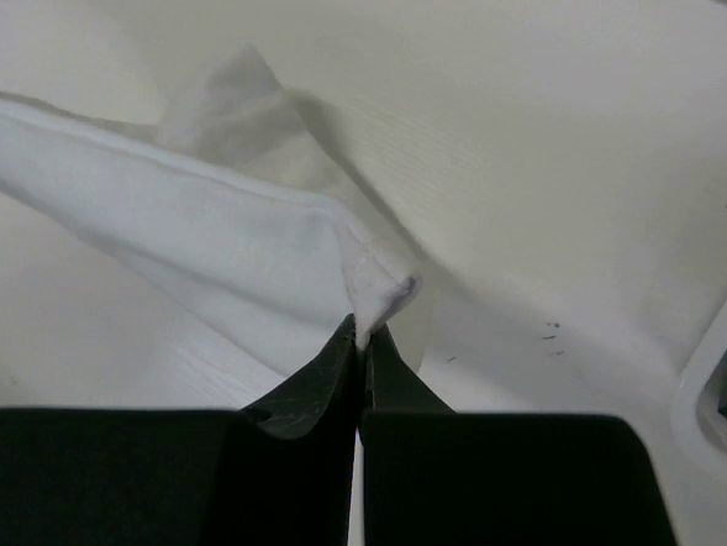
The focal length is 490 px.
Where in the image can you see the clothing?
(214,250)

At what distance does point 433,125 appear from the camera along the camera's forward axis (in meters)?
0.413

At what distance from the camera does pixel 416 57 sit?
41.9cm

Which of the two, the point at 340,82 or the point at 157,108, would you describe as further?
the point at 157,108

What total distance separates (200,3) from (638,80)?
1.339ft

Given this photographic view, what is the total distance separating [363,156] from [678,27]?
276 millimetres

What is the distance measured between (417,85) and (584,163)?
0.511 feet

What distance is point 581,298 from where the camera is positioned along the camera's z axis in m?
0.381

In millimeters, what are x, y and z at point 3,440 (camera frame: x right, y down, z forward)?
(-25, 12, 34)

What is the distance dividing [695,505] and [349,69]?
0.453 m

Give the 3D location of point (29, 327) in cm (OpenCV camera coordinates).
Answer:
(-33.7, 5.5, 50.0)

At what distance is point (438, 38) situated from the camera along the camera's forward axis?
1.362ft

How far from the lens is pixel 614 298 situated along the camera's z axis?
375 millimetres

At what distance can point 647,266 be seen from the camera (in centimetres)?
37.1

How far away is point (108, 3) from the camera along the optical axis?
497 mm

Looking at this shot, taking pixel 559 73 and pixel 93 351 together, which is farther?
pixel 93 351

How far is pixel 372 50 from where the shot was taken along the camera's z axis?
428mm

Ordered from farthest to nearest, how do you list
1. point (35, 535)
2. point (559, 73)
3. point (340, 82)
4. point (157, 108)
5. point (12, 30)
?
point (12, 30) > point (157, 108) > point (340, 82) > point (559, 73) > point (35, 535)
